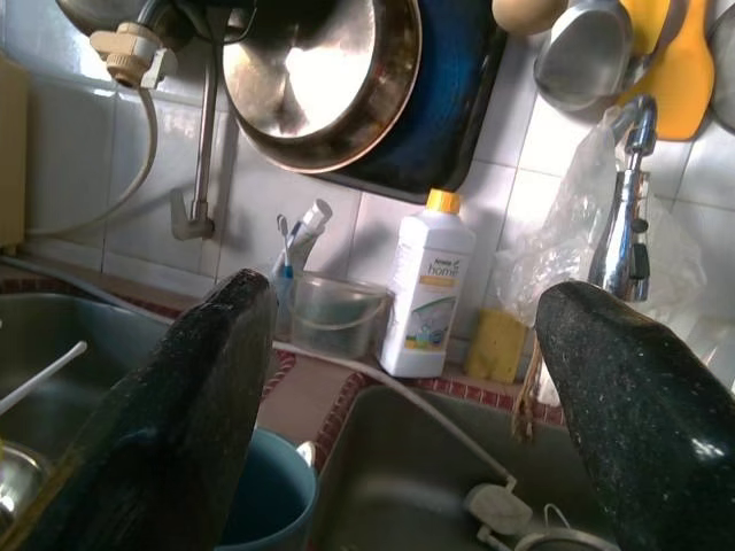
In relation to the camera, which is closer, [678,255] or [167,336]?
[167,336]

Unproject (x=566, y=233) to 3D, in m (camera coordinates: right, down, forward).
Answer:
(0.233, -0.041, 0.543)

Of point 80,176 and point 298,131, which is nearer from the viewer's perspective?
point 298,131

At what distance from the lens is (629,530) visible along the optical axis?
0.068 meters

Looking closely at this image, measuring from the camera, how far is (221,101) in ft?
2.058

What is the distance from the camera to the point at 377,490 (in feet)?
1.839

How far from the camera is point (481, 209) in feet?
1.971

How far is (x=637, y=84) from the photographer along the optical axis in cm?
52.0

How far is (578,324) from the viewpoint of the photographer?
0.086m

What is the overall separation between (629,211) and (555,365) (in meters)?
0.359

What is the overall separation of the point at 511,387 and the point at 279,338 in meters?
0.305

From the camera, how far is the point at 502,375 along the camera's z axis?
598 mm

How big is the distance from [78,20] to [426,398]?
590mm

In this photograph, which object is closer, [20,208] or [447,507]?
[447,507]

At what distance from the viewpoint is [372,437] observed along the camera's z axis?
0.552m

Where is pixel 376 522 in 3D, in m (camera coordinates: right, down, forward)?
(0.009, 0.294, 0.533)

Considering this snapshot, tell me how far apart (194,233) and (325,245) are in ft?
0.576

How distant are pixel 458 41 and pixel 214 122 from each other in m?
0.335

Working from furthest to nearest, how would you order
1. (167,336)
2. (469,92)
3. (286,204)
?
1. (286,204)
2. (469,92)
3. (167,336)

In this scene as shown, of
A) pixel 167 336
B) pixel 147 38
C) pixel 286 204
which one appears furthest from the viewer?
pixel 286 204

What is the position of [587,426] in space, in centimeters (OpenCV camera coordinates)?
(3.8, 2.7, 8.0)

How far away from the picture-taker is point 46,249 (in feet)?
2.346

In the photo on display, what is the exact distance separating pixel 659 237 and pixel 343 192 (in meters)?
0.372
